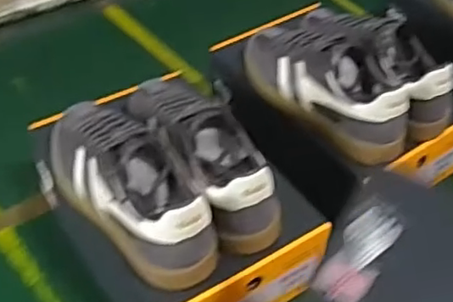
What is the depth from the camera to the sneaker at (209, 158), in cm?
65.6
